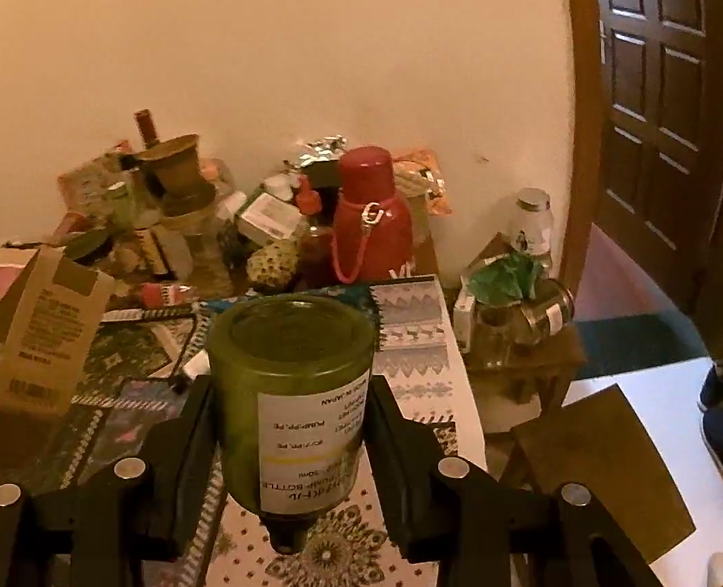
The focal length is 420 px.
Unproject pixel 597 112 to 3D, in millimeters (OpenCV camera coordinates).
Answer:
(474, -337, 665)

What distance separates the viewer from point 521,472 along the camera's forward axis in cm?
64.4

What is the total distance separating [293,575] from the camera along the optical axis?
0.950 feet

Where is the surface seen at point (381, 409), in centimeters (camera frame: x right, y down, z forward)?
(0.6, 3.0, 10.5)

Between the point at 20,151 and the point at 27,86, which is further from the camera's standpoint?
the point at 20,151

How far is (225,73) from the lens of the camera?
650 millimetres

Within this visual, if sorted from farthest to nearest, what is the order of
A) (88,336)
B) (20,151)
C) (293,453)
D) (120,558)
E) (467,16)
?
1. (20,151)
2. (467,16)
3. (88,336)
4. (293,453)
5. (120,558)

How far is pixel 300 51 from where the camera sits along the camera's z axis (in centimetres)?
63.1

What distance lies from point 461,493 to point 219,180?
708 mm

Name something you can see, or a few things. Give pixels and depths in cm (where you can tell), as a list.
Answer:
- green pump bottle [290,393]: 8.8 cm
- brown paper bag [35,352]

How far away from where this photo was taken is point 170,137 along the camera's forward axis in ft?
2.37

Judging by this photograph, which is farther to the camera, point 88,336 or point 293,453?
point 88,336

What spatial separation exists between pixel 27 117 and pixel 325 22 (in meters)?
0.69

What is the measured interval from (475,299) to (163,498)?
0.72m

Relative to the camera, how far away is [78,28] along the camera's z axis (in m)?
0.55

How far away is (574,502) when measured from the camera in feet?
0.23

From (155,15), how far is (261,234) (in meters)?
0.46

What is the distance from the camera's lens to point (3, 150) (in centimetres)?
69.1
